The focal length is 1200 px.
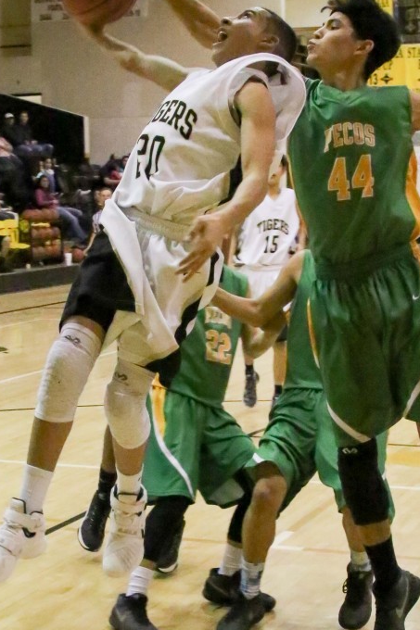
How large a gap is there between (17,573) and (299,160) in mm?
2010

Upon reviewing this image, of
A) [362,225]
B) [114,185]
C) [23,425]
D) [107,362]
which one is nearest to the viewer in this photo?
[362,225]

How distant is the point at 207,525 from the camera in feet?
16.7

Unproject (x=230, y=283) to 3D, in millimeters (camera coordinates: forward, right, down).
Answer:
(4615, 78, -123)

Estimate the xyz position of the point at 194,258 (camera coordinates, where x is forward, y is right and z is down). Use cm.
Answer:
(290, -4, -14)

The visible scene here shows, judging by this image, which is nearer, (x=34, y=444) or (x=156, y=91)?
(x=34, y=444)

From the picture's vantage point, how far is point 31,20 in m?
22.3

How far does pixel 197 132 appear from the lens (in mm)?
3441

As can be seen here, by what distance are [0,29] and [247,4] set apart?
5.28 meters

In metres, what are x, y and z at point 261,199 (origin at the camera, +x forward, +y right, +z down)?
(3.06, 0.13, -0.29)

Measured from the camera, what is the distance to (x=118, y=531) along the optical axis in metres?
3.52

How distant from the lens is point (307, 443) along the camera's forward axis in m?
4.12

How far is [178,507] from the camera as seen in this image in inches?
156

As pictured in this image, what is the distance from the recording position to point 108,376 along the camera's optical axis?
28.7 feet

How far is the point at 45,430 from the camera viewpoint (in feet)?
10.9

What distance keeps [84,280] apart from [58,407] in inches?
14.6

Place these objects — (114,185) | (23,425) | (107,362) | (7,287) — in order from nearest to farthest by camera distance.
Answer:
(23,425) → (107,362) → (7,287) → (114,185)

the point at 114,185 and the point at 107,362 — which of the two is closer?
the point at 107,362

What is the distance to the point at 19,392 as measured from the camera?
8.17 meters

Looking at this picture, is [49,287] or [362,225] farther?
[49,287]

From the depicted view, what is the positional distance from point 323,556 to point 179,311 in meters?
1.56

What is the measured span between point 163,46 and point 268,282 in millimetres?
13698

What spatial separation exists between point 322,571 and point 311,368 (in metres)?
0.78
